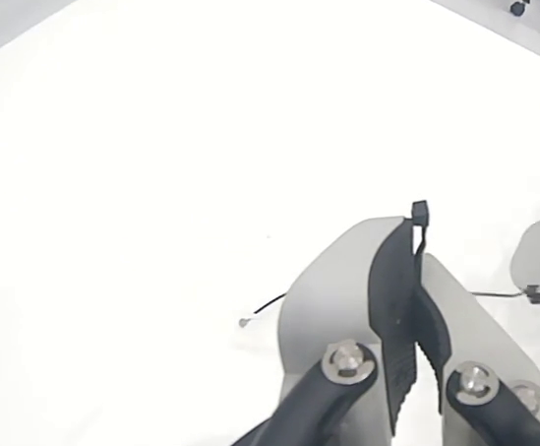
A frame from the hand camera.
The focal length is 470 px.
> distance camera the surface at (x=459, y=332)
Roughly is fine.
9 cm.
> Compute the depth of the surface at (x=93, y=86) in camera coordinates. Roughly is fine.
43 cm.
> I need to know which is nearer the camera, the surface at (x=428, y=124) or the surface at (x=191, y=427).
The surface at (x=191, y=427).
> Give me the range from the camera to the surface at (x=247, y=230). Roughly is fine.
36 cm.
> camera to the surface at (x=54, y=122) distance pls
Roughly is fine.
40 cm.
> Along the viewing direction, how far away is the surface at (x=24, y=188)? Roughly is fine.
36 cm.
